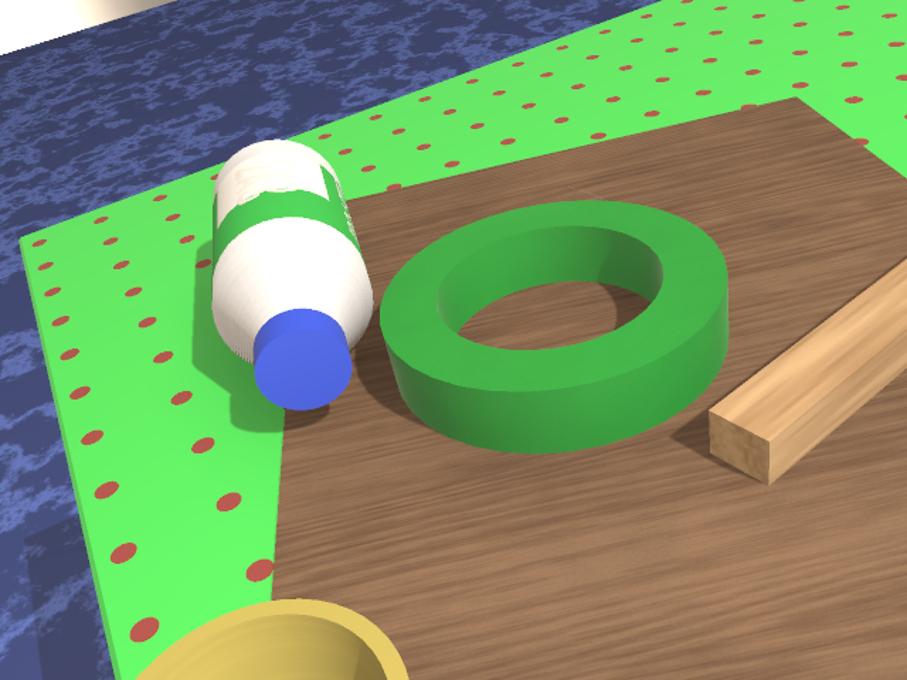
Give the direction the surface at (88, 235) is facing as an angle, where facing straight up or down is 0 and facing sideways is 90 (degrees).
0

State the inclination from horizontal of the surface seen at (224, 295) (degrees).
60

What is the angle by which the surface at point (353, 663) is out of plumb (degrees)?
10

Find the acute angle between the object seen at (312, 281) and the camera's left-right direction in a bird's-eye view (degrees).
77

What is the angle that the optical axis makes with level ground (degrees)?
34

